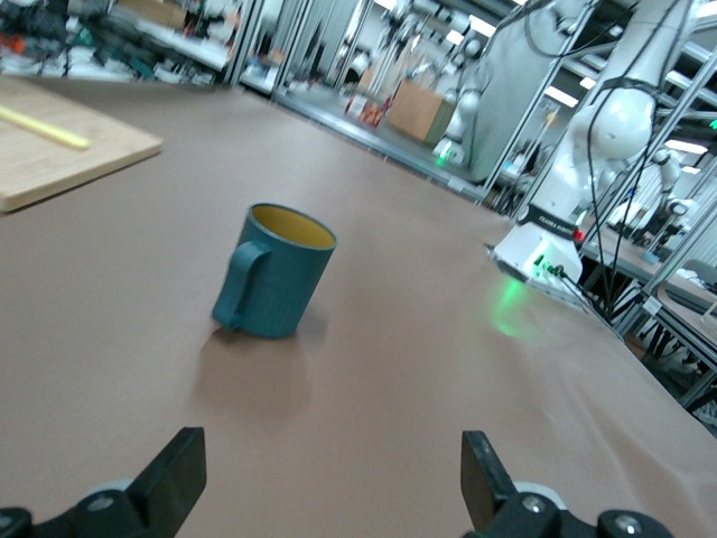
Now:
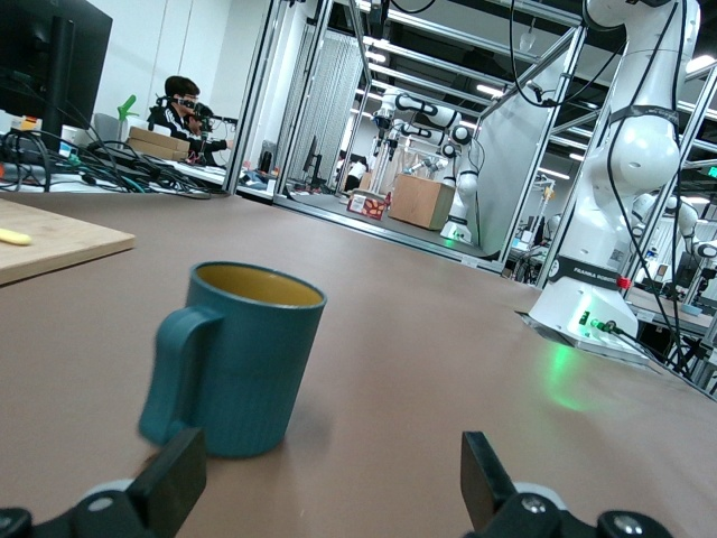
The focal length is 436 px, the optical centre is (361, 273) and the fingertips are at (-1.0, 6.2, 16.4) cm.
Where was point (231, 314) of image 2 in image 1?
[277, 250]
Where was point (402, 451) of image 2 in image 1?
[374, 349]
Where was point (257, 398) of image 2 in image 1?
[285, 303]
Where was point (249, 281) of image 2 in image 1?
[285, 222]
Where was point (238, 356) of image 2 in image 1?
[277, 277]
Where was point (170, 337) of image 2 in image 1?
[240, 262]
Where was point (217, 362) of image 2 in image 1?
[263, 279]
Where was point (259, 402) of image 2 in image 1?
[285, 306]
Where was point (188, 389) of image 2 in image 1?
[245, 293]
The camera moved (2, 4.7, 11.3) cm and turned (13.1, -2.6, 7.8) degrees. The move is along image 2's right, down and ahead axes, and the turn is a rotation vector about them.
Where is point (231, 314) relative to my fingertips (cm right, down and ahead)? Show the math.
Same point in image 1: (277, 250)
Lens distortion: small
With the camera's turn undone = (277, 250) rotated by (-13.1, 2.6, -7.8) degrees = (301, 360)
Parallax in x = 301 - 231 = 70 px
Pixels from centre = 301 - 361 = -60 px
Depth = (focal length * move right - pixels from centre * move ahead) / parallax = (436 * 2 - (-60) * 11.3) / 70 = (872 - (-678)) / 70 = 1550 / 70 = 22.1 cm
Right of the camera = (x - centre x) * depth / focal length = (231 - 361) * 22.1 / 436 = -6.6 cm
Down from the camera = (y - centre y) * depth / focal length = (314 - 273) * 22.1 / 436 = 2.1 cm
From the fingertips = (right, down, depth) - fingertips = (-6.6, 2.1, 22.1) - (-1.0, 6.2, 16.4) = (-5.6, -4.1, 5.7) cm
Between the fingers? no
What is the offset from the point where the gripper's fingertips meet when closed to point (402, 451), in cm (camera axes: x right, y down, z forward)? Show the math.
Same point in image 1: (374, 349)
Lens distortion: small, but the parallax is too slight for a reliable depth
Depth by eye: about 30.6 cm
Right of the camera = (x - centre x) * depth / focal length = (402 - 361) * 30.6 / 436 = 2.9 cm
Down from the camera = (y - centre y) * depth / focal length = (451 - 273) * 30.6 / 436 = 12.5 cm
From the fingertips = (right, down, depth) - fingertips = (2.9, 12.5, 30.6) - (-1.0, 6.2, 16.4) = (3.9, 6.3, 14.2) cm
Between the fingers? no
